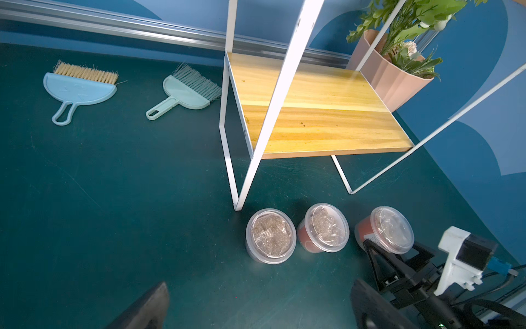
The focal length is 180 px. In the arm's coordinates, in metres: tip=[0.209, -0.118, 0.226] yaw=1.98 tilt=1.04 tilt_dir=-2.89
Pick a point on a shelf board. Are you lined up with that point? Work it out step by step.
Shelf board: at (335, 119)
Going straight down, the gripper lands at: (222, 292)
Error right in the picture ≈ 0.138 m
Error up in the picture ≈ 0.212 m
Picture right, in the arm's axes = (cos(yaw), sin(yaw)) = (cos(1.98), sin(1.98)) = (-0.398, 0.917)
Picture up, in the arm's axes = (-sin(yaw), cos(yaw)) = (-0.917, -0.398)
Move = error right * picture right + error up * picture up = 0.138 * (-0.398, 0.917) + 0.212 * (-0.917, -0.398) = (-0.249, 0.042) m
Target = tip + move = (0.209, -0.118) + (-0.249, 0.042) = (-0.040, -0.076) m
Distance to move = sqrt((-0.249)^2 + 0.042^2) = 0.253 m
Lined up (within 0.02 m)? 0.253 >= 0.02, so no
